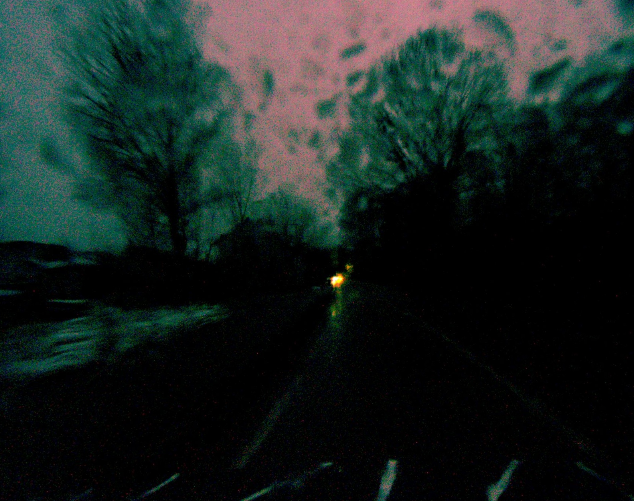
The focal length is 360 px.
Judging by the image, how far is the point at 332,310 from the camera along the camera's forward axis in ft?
58.0

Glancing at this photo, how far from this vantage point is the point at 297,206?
43.9 meters

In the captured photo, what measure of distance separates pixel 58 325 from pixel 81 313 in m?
9.51

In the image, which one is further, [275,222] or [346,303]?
[275,222]

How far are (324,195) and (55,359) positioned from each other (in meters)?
22.5

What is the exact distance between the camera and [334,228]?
4763 centimetres

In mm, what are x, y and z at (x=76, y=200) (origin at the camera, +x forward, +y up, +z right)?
(23085, 2547, -12784)

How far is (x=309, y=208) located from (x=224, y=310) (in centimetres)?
2610

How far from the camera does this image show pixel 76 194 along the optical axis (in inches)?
901

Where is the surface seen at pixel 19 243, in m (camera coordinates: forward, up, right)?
(61.24, 0.51, -41.19)

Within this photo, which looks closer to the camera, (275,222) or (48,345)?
(48,345)

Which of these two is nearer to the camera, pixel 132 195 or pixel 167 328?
pixel 167 328

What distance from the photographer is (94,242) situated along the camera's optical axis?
66.9 ft

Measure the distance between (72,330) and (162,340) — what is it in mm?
2969

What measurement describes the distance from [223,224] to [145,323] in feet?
117

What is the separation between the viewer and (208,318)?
15.6 meters

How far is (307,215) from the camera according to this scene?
47.3 metres

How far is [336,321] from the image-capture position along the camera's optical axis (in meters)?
13.4

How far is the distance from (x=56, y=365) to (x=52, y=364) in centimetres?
7

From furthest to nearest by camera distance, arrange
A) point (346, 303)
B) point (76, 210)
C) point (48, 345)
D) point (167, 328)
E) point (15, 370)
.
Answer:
point (76, 210) > point (346, 303) > point (167, 328) > point (48, 345) > point (15, 370)

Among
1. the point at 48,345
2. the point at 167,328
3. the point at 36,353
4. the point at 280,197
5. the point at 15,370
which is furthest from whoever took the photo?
the point at 280,197

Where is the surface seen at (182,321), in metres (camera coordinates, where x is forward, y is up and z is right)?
(14.35, -2.62, -4.83)

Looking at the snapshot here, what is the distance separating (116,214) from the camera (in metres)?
22.1
